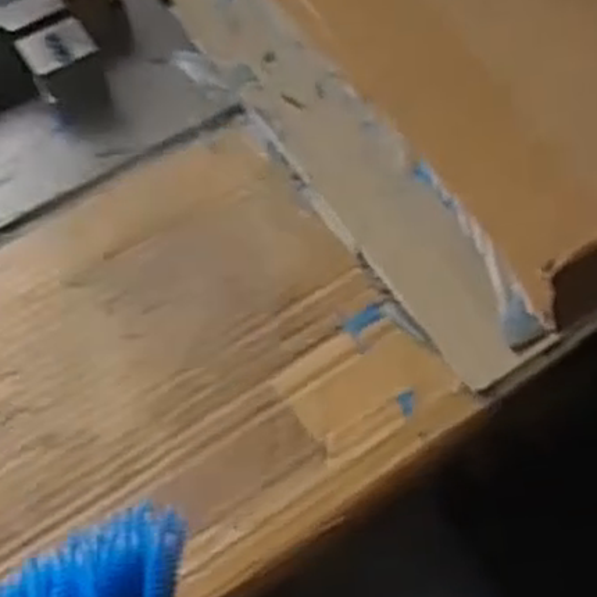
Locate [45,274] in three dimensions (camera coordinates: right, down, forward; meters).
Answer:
(-0.122, -0.012, 0.502)

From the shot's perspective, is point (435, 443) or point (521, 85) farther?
point (521, 85)

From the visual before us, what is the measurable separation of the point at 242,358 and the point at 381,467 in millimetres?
84

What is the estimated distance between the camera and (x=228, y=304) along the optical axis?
0.49m

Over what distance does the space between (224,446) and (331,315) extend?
0.08 m

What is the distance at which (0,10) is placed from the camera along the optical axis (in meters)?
0.52

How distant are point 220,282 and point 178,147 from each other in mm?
83

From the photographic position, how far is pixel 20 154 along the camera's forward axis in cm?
53.0

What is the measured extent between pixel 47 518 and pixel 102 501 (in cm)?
2.4

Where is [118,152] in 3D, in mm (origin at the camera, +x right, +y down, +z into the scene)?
(-92, -76, 530)

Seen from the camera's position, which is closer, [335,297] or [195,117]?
[335,297]

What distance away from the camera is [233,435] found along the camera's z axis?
1.516 feet

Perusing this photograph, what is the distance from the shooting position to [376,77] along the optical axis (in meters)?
0.56

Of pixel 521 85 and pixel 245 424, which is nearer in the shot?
pixel 245 424

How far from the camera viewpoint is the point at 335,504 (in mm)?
450

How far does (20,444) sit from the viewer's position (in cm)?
46.5

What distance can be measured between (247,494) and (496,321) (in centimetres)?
14.5

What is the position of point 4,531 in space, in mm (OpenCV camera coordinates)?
(-126, 101, 448)

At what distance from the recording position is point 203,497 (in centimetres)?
44.9

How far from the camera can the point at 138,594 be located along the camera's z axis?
33.3 cm

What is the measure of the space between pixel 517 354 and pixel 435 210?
8.9 centimetres
